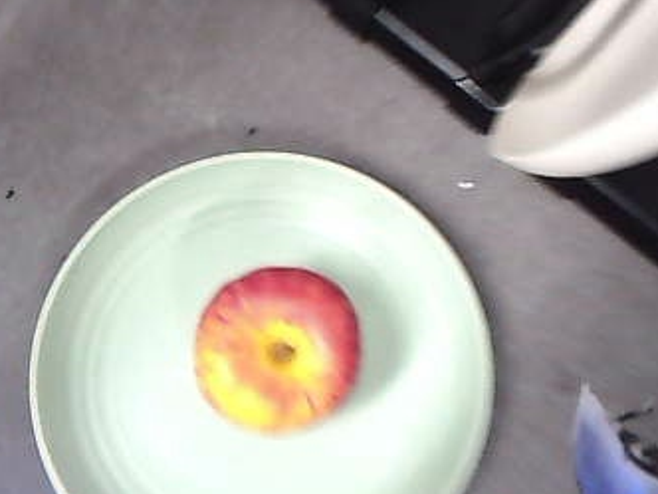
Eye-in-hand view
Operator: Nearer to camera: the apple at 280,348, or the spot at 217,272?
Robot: The apple at 280,348
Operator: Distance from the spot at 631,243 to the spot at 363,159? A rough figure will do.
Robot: 0.13 meters
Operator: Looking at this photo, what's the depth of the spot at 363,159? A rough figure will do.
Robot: 0.44 meters
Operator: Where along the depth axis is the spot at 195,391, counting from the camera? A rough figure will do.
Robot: 0.40 meters
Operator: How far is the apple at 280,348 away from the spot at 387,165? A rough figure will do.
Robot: 0.13 meters
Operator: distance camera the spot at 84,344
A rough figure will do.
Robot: 0.39 meters
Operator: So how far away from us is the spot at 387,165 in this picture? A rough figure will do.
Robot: 0.44 meters
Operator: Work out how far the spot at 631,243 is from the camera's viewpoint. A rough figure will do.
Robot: 0.43 meters
